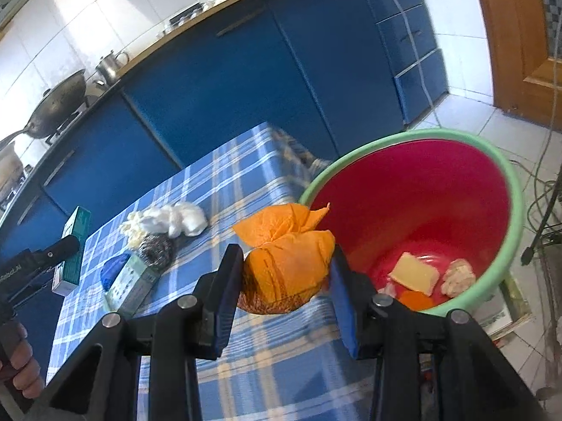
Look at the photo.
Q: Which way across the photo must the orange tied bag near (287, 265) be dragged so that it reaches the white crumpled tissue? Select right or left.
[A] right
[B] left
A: [B]
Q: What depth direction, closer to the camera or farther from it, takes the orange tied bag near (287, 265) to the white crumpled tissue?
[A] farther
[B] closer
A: [A]
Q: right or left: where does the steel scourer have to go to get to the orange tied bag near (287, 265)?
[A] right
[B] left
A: [A]
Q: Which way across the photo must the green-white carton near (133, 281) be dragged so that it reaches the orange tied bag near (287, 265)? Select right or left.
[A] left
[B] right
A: [B]
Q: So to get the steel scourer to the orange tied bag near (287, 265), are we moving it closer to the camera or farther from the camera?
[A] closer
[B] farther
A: [A]
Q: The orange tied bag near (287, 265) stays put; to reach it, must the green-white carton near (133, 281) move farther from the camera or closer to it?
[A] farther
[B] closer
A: [B]
